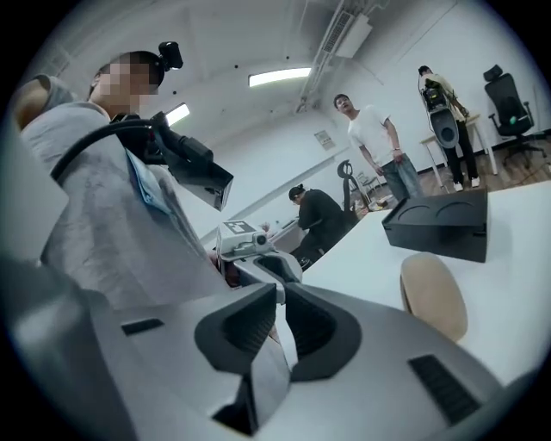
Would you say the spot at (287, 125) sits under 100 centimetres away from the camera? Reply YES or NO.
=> NO
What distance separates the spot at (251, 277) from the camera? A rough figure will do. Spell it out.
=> fifteen centimetres
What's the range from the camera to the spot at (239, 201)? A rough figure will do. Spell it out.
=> two hundred forty-eight centimetres
